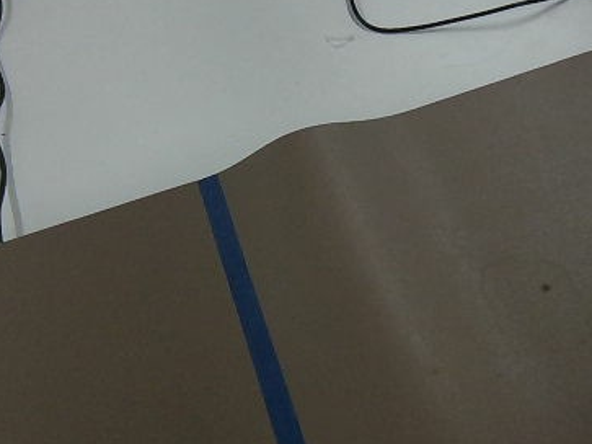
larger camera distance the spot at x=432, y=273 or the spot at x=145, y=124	spot at x=145, y=124
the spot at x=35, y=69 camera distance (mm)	592
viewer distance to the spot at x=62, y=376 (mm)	325
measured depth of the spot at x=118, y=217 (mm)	367
